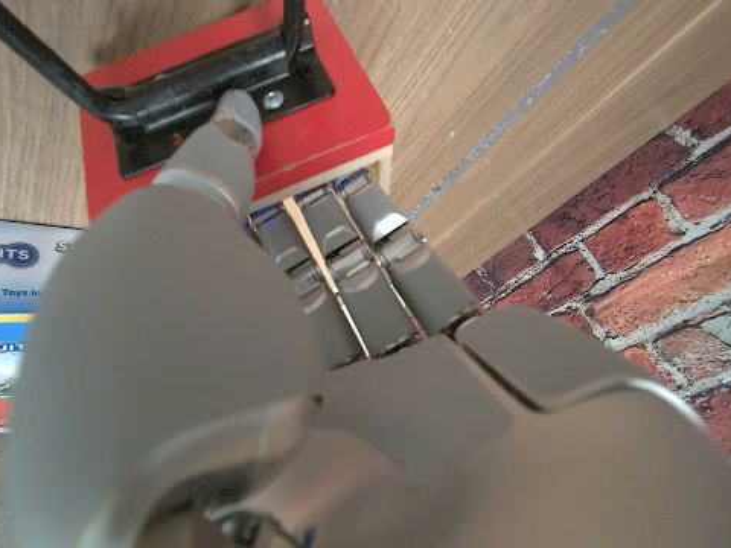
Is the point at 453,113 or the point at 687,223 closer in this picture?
the point at 453,113

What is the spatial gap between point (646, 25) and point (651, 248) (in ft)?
0.836

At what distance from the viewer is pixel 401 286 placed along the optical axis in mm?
110

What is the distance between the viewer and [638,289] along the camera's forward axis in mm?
471

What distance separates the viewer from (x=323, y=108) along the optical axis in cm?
13.0

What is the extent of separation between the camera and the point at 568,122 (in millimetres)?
379

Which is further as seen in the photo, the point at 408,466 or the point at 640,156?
the point at 640,156

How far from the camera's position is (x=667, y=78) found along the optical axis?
1.246 feet

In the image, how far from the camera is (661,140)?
473 millimetres

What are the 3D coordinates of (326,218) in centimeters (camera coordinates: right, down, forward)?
(-1.5, -1.9, 12.5)

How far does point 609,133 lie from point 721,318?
22.4cm

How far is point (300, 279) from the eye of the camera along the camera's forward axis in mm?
117

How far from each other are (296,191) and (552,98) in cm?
30.9

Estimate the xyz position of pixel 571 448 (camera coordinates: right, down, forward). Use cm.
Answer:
(3.1, 2.4, 5.5)

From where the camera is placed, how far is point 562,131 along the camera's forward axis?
1.263 feet

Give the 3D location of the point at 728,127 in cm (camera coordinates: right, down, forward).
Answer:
(40.0, -15.0, 43.6)

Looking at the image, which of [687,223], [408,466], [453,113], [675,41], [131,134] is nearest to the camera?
[408,466]

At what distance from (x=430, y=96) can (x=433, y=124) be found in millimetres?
28

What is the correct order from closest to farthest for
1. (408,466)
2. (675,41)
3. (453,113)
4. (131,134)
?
(408,466) < (131,134) < (453,113) < (675,41)

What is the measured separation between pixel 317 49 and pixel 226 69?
0.129 feet

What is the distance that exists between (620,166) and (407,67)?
396 mm

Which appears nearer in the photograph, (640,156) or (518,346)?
(518,346)

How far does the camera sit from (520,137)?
36.4 centimetres
